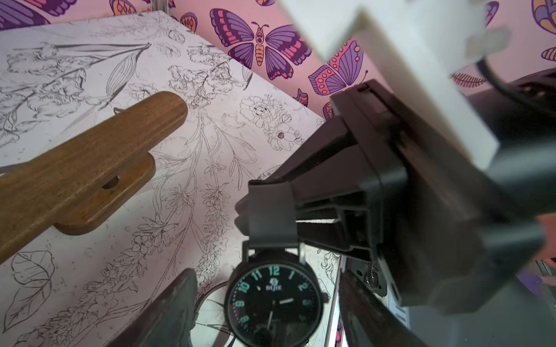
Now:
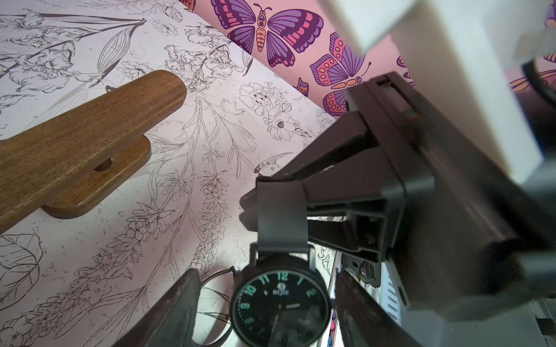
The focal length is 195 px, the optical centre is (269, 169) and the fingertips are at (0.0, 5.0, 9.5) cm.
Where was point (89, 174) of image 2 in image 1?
[98, 192]
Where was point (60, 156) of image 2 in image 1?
[71, 177]
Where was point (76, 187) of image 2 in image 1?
[85, 205]
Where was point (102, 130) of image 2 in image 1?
[109, 150]
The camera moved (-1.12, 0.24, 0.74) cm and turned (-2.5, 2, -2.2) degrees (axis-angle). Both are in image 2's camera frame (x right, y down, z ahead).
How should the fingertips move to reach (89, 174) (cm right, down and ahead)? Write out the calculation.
Same point in image 1: (98, 192)
Lens distortion: small
With the camera's turn undone = (98, 192) rotated by (2.5, -2, 2.2) degrees = (86, 177)
Parallax in x = 86 - 89 = -3 px, too small to triangulate
Depth ≈ 22.6 cm
Right of the camera ≈ -20.7 cm
Down from the camera ≈ 0.5 cm
Offset = (right, down, depth) - fingertips = (-20.7, 0.5, 22.6) - (0.0, 5.0, 9.5) = (-20.7, -4.5, 13.1) cm
Between the fingers? no
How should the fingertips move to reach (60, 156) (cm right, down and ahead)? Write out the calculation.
Same point in image 1: (71, 177)
Lens distortion: small
With the camera's turn undone = (71, 177) rotated by (2.5, -2, 2.2) degrees = (57, 161)
Parallax in y = 161 - 156 = 5 px, too small to triangulate
Depth ≈ 17.0 cm
Right of the camera = (x - centre x) × depth / focal length = (60 - 269) × 17.0 / 195 = -18.2 cm
Down from the camera = (y - centre y) × depth / focal length = (156 - 169) × 17.0 / 195 = -1.1 cm
Offset = (right, down, depth) - fingertips = (-18.2, -1.1, 17.0) - (0.0, 5.0, 9.5) = (-18.2, -6.1, 7.5) cm
Between the fingers? no
